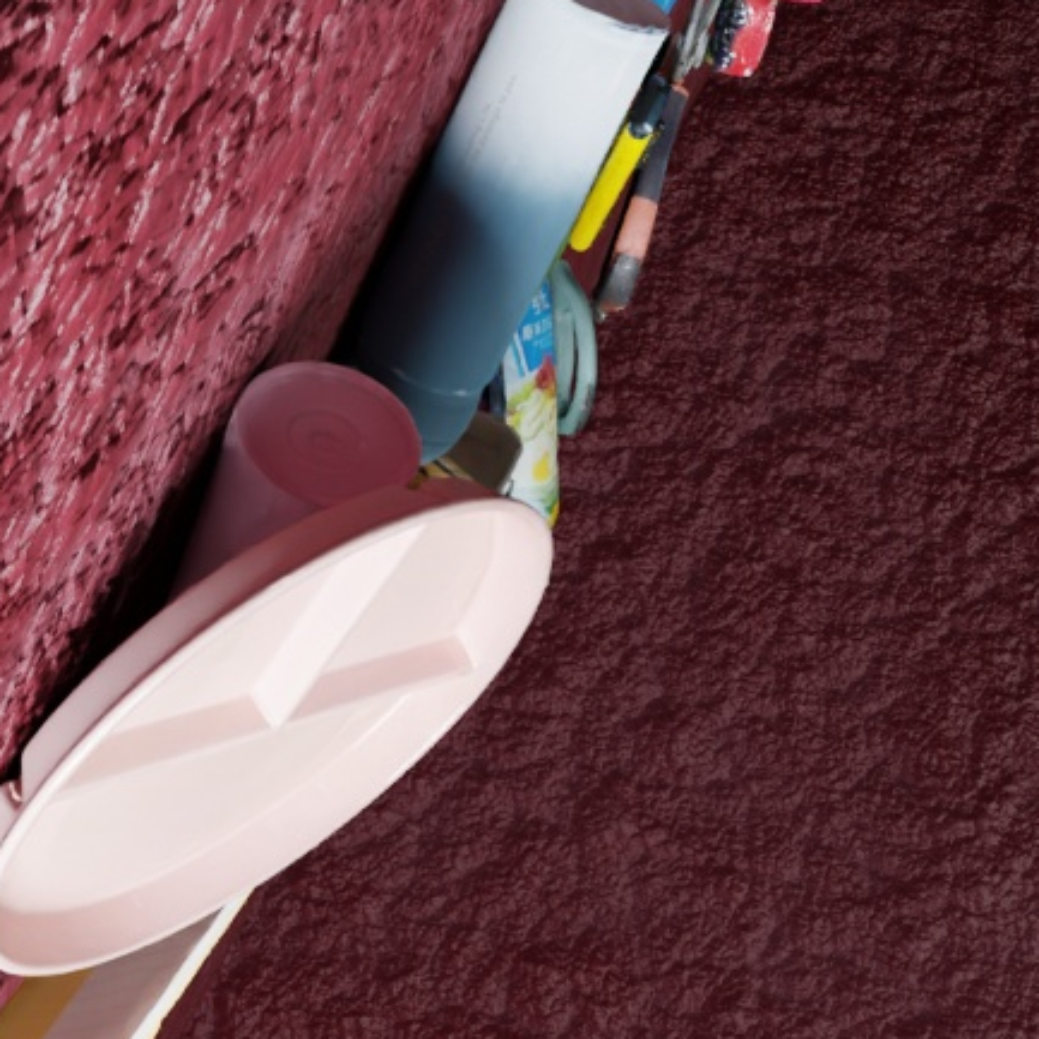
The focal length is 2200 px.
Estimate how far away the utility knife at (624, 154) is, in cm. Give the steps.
Edges: (666, 77), (574, 253)
Physical span parallel to the image plane ≈ 8.5 cm
Span in the image = √((666 − 574)² + (253 − 77)²) = 199 px
Depth = focal length × physical span ÷ span in the image = 2200 × 8.5 ÷ 199 = 94.0 cm
